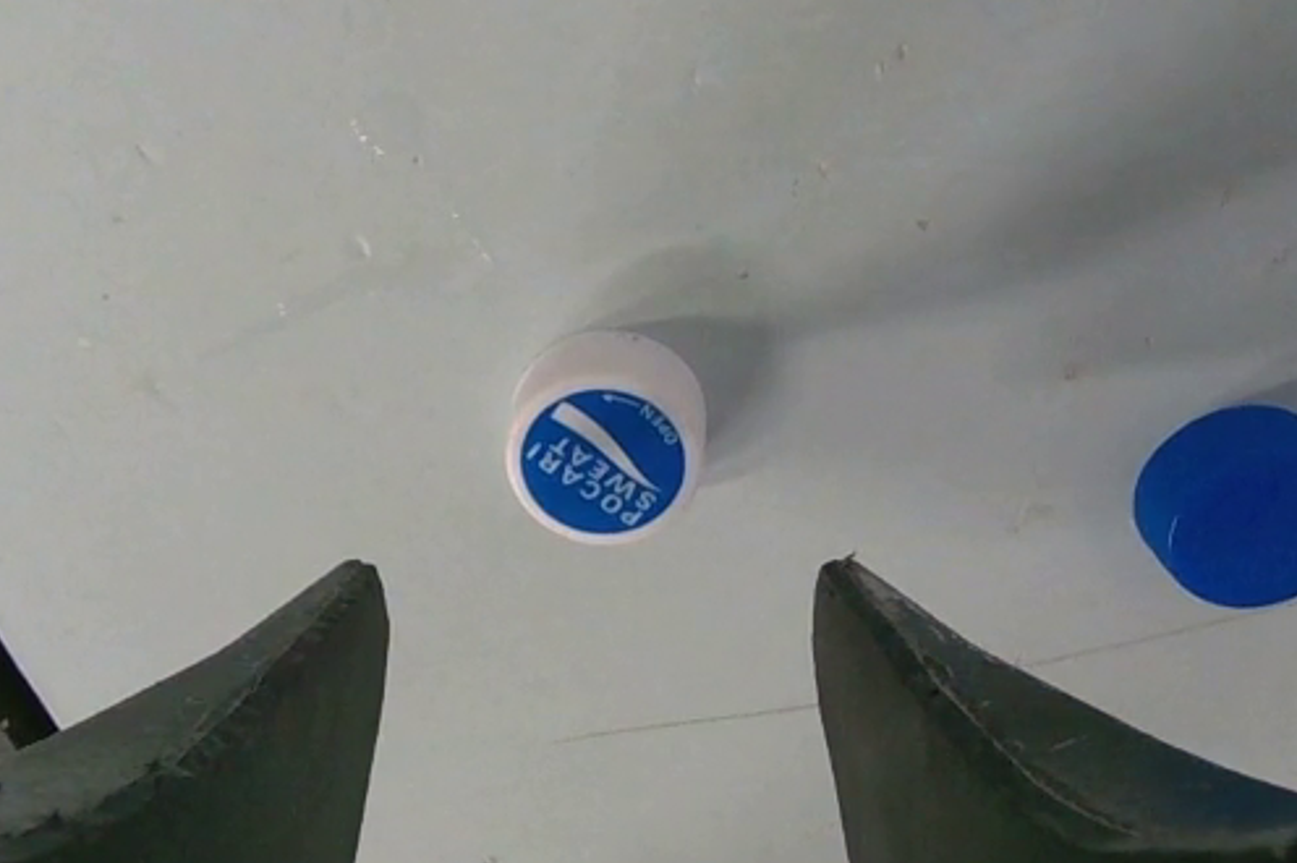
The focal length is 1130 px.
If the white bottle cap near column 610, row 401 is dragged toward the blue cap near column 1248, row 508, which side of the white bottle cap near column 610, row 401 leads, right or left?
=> right
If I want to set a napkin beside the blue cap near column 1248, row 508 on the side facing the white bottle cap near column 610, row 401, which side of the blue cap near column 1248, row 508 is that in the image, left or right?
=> left
